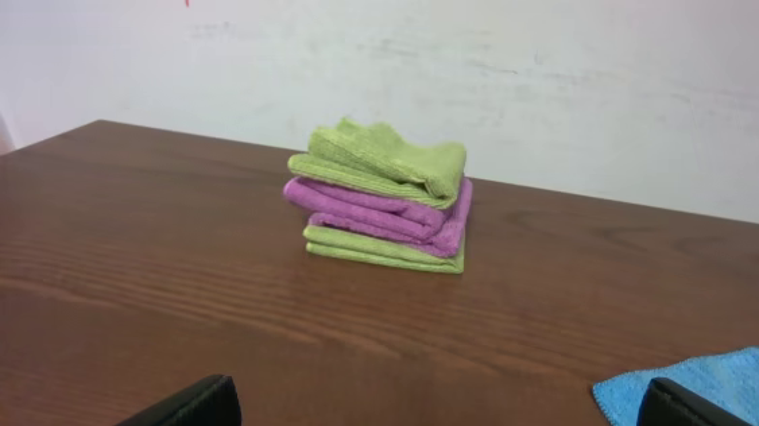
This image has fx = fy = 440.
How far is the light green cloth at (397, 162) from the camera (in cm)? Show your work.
Real size ≈ 14.3 cm
Opposite edges: (309, 142), (461, 177)
Size in pixels = √((461 - 309)² + (177 - 142)²) = 156 px
Depth = focal length · real size / size in pixels = 440 · 14.3 / 156 = 40.3 cm
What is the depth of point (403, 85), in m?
0.621
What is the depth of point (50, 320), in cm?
31.6
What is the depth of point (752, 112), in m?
0.570
